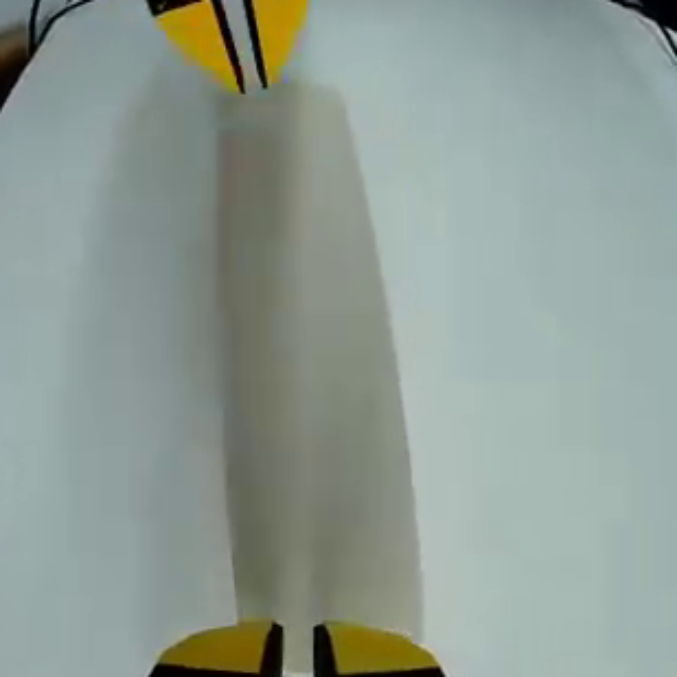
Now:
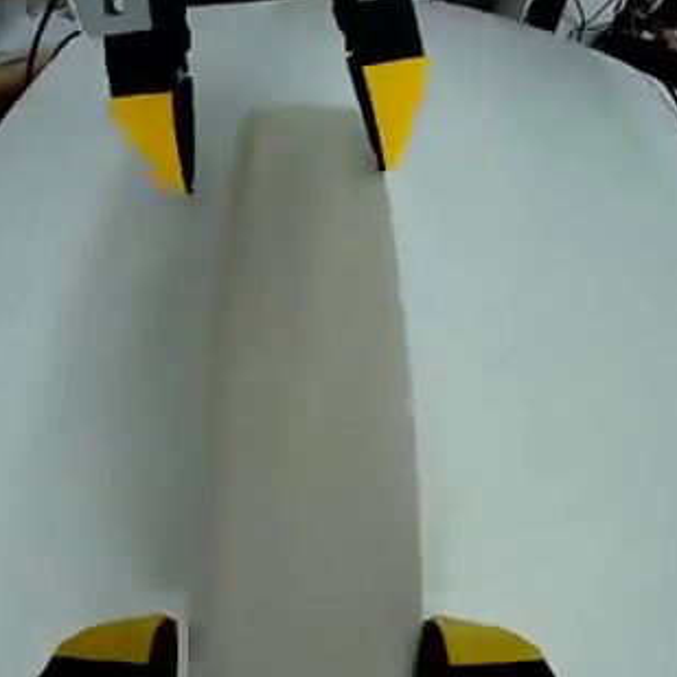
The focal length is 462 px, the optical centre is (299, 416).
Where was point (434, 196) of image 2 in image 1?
[419, 155]
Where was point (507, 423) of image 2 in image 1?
[482, 362]
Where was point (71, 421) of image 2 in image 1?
[108, 378]
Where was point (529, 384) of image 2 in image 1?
[503, 327]
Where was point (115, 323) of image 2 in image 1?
[139, 289]
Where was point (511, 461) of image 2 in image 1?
[486, 394]
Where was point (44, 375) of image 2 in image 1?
[81, 340]
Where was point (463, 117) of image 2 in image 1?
[448, 74]
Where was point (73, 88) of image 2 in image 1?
[72, 67]
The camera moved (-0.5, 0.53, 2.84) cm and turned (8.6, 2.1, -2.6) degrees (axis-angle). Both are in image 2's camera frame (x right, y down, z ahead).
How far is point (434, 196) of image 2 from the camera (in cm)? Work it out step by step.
Same point in image 1: (419, 155)
Lens distortion: too large to triangulate
Estimated depth ≈ 18.8 cm
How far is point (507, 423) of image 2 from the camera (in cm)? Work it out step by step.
Same point in image 1: (482, 362)
Lens distortion: too large to triangulate
Estimated depth ≈ 15.0 cm
